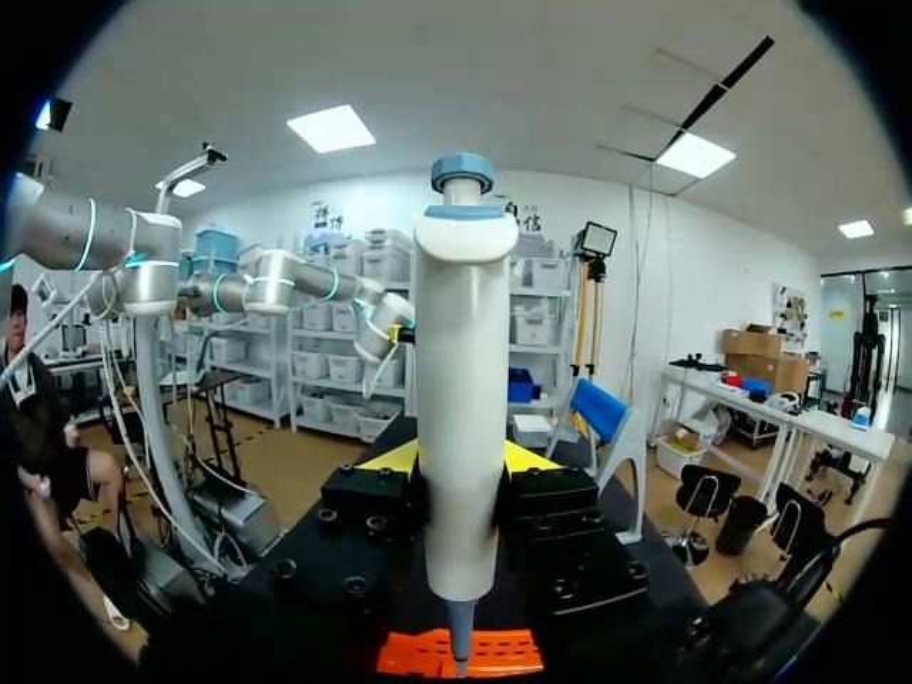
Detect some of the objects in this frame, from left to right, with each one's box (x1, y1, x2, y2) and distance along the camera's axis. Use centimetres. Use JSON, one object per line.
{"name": "blue bin", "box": [192, 256, 237, 275], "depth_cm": 272.0}
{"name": "white shelf", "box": [209, 361, 272, 379], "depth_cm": 243.3}
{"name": "white shelf", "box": [225, 399, 286, 420], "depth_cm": 247.4}
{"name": "white shelf", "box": [294, 415, 362, 439], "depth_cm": 242.4}
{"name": "blue bin", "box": [507, 368, 534, 403], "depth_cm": 212.2}
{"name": "white desk", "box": [650, 366, 795, 512], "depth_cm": 170.9}
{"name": "cardboard box", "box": [668, 422, 700, 452], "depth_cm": 179.6}

